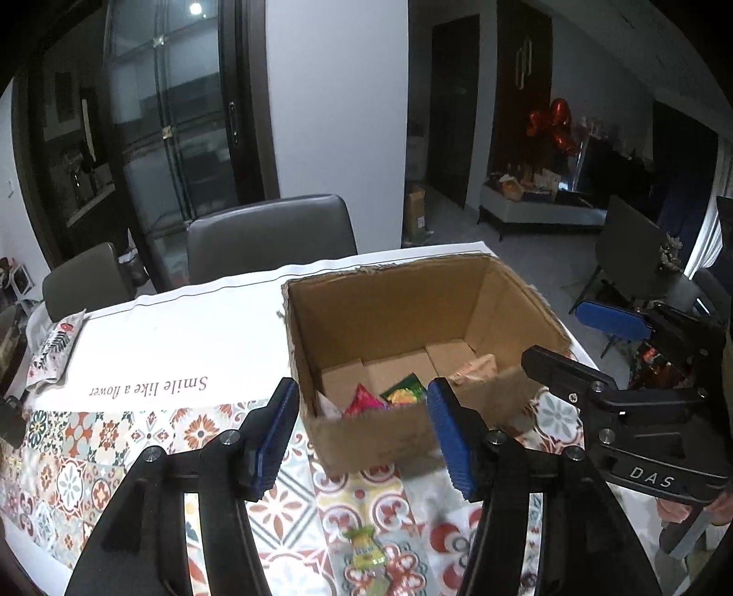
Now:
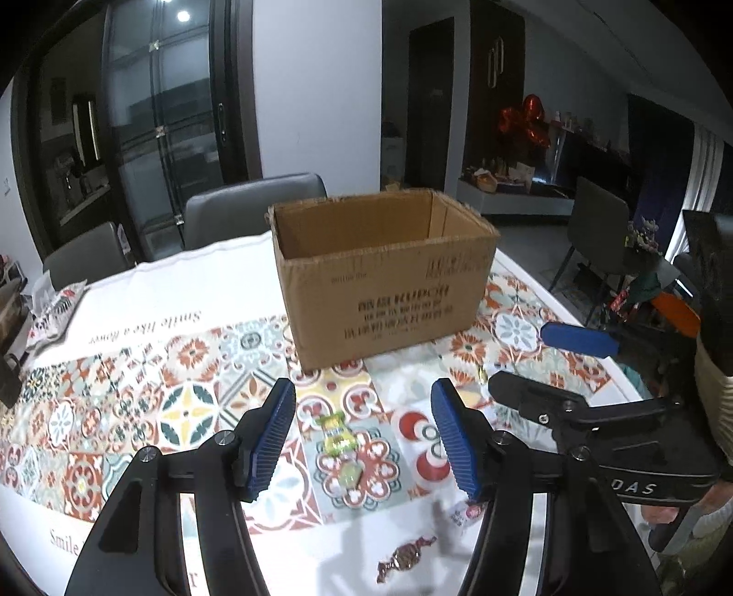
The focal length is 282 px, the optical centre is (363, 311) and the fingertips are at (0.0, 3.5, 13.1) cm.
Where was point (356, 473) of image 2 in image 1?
[384, 588]
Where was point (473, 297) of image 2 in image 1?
[521, 392]
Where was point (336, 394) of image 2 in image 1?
[364, 503]
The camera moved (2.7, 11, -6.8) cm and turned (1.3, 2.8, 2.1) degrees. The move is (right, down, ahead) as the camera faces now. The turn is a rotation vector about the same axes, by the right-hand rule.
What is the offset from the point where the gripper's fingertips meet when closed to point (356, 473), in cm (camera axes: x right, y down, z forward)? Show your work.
Match in image 1: (384, 588)
Lens distortion: too large to triangulate
Depth: about 23.2 cm
Right of the camera: about -0.6 cm
Down from the camera: about 15.1 cm
Offset = (right, down, depth) - fingertips = (-0.6, 15.1, 23.2) - (0.0, 3.5, 13.1) = (-0.6, 11.6, 10.1) cm
If I closed now, would that point be between the fingertips? no
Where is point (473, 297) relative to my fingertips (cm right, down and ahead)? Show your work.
Match in image 1: (521, 392)
Lens distortion: too large to triangulate
Depth: about 32.4 cm
Right of the camera: about 13.3 cm
Down from the camera: about -1.8 cm
Offset = (right, down, depth) - fingertips = (13.3, -1.8, 32.4) - (0.0, 3.5, 13.1) = (13.3, -5.3, 19.3) cm
If I closed now, would that point be between the fingertips? no
